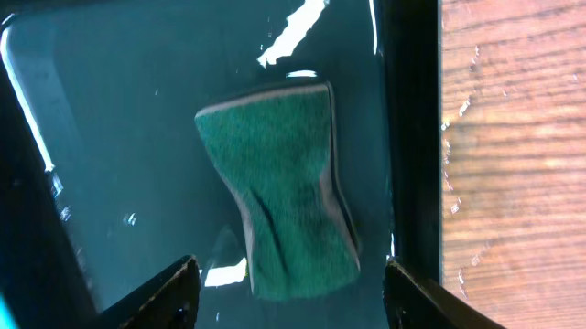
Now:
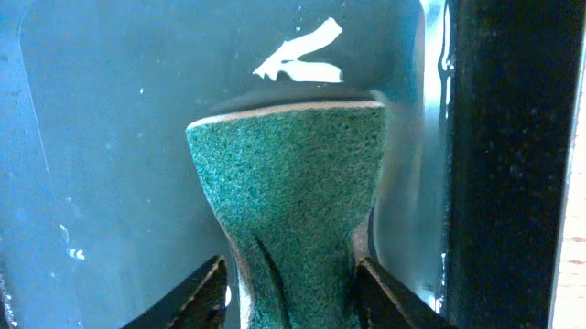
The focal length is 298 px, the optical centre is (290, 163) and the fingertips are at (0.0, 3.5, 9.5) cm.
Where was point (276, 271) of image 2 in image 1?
[266, 209]
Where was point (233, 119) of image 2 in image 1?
[225, 108]
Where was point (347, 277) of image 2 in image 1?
[314, 206]
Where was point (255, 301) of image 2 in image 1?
[254, 233]
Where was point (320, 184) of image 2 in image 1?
[288, 147]
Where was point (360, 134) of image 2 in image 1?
[311, 111]
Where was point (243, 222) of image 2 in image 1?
[239, 178]
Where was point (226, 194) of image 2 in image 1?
[226, 160]
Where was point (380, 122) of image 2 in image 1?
[323, 102]
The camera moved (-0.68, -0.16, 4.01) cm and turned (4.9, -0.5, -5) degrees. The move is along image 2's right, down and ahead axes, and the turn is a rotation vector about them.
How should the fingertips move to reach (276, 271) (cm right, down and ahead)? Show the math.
Same point in image 1: (266, 209)
Lens distortion: small
Corrected for the turn = (266, 209) rotated by (-4.9, 0.5, 5) degrees = (263, 233)
Parallax in y = 233 - 271 = -38 px
Pixels from centre = 233 - 163 = 70 px
Depth = (focal length * move down - pixels from centre * move ahead) / parallax = (298 * (-0.16) - 70 * 4.01) / (-38) = (-47.68 - 280.7) / (-38) = -328.38 / (-38) = 8.6 cm
Right of the camera = (x - centre x) * depth / focal length = (276 - 290) * 8.6 / 298 = -0.4 cm
Down from the camera = (y - centre y) * depth / focal length = (271 - 163) * 8.6 / 298 = 3.1 cm
From the fingertips = (right, down, depth) - fingertips = (-0.4, 3.1, 8.6) - (0.0, 3.5, 9.5) = (-0.4, -0.4, -0.9) cm
Between the fingers? yes
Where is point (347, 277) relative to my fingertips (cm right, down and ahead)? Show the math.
Same point in image 1: (314, 206)
Lens distortion: small
Corrected for the turn = (314, 206) rotated by (-4.9, 0.5, 5) degrees = (312, 235)
Parallax in y = 235 - 277 = -42 px
Pixels from centre = 235 - 163 = 72 px
Depth = (focal length * move down - pixels from centre * move ahead) / parallax = (298 * (-0.16) - 72 * 4.01) / (-42) = (-47.68 - 288.72) / (-42) = -336.4 / (-42) = 8.0 cm
Right of the camera = (x - centre x) * depth / focal length = (347 - 290) * 8.0 / 298 = 1.5 cm
Down from the camera = (y - centre y) * depth / focal length = (277 - 163) * 8.0 / 298 = 3.1 cm
From the fingertips = (right, down, depth) - fingertips = (1.5, 3.1, 8.0) - (0.0, 3.5, 9.5) = (1.5, -0.4, -1.5) cm
Between the fingers? yes
